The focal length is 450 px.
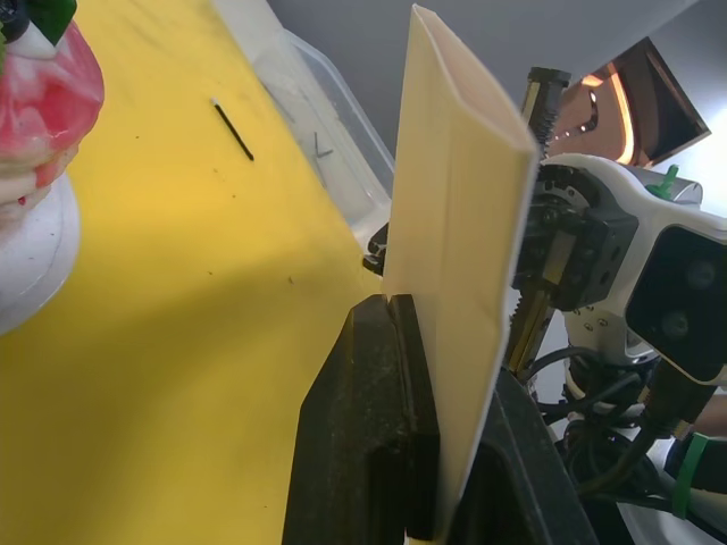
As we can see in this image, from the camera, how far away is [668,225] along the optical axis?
0.485ft

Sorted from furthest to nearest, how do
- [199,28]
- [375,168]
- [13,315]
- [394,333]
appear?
1. [375,168]
2. [199,28]
3. [13,315]
4. [394,333]

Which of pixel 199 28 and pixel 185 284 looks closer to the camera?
pixel 185 284

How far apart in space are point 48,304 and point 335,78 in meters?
0.435

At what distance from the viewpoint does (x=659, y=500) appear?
30.5 centimetres

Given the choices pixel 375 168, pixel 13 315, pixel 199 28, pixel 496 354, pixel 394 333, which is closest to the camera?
pixel 496 354

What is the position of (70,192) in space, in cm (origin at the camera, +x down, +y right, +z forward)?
(-3.0, -11.5, 16.9)

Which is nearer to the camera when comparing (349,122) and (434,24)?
(434,24)

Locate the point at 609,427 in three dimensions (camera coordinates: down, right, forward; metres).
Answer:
(0.107, 0.162, 0.305)

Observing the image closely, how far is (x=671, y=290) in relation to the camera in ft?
0.462

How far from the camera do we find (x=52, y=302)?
0.508ft

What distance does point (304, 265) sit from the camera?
1.034 ft

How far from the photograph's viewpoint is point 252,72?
1.386 ft

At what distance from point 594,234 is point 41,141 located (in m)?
0.168

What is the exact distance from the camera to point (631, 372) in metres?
0.286

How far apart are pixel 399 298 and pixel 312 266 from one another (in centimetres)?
24.9

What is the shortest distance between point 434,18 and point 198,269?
182 millimetres

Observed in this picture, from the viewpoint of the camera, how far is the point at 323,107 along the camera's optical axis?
52.5cm

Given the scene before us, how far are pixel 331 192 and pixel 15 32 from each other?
1.125 feet

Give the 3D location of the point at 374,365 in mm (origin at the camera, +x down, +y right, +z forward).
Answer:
(14, 1, 65)

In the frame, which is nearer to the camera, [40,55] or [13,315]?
[40,55]

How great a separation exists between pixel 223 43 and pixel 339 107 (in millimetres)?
158

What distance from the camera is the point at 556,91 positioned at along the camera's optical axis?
158 millimetres
